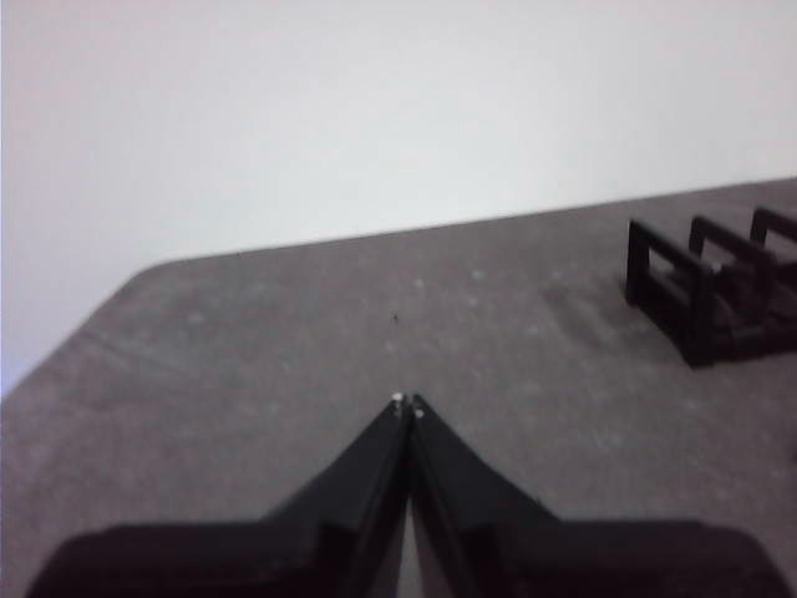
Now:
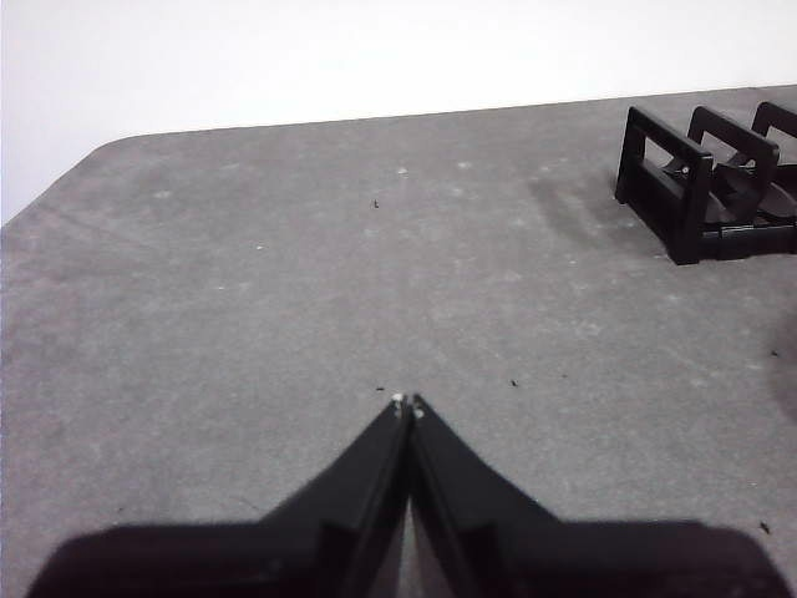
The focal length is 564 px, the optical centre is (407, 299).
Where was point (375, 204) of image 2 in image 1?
[395, 319]
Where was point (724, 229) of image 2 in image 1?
[734, 332]
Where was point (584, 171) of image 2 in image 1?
[594, 275]
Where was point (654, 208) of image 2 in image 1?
[664, 312]
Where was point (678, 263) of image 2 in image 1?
[693, 367]
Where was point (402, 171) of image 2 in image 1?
[420, 283]
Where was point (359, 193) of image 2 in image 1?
[379, 308]
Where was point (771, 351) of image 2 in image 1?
[793, 458]
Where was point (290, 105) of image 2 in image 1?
[313, 225]
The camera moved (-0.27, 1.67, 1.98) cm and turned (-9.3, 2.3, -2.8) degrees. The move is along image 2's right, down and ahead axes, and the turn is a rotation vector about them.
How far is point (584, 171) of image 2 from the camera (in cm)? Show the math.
Match in image 1: (594, 275)
Lens distortion: small
Without the rotation = (594, 275) rotated by (9.3, -2.3, 2.8) degrees = (576, 192)
Parallax in y = 192 - 171 = 21 px
Pixels from centre = 192 - 299 = -107 px
Depth = (focal length * move down - pixels from centre * move ahead) / parallax = (564 * 1.67 - (-107) * 1.98) / 21 = (941.88 - (-211.86)) / 21 = 1153.74 / 21 = 54.9 cm
